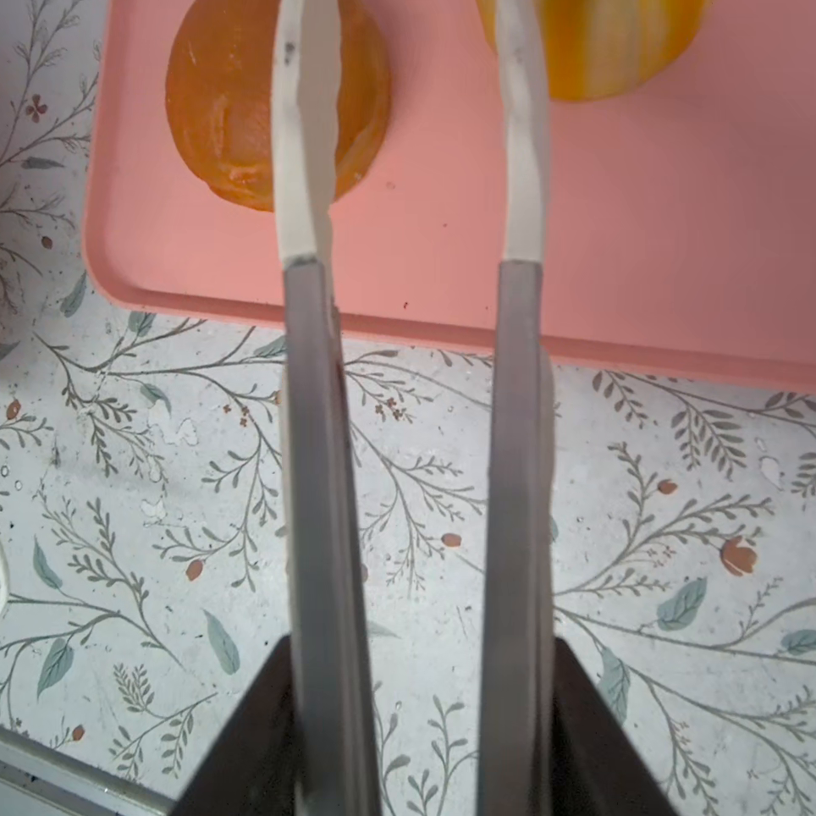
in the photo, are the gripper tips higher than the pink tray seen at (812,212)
No.
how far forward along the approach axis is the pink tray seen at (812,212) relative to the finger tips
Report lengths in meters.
Along where the gripper points, the separation between its tips and the pink tray is 0.138 metres.
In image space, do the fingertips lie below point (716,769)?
No.
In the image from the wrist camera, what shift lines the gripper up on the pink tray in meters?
Centering the claw on the pink tray means moving it 0.140 metres right and 0.036 metres up.
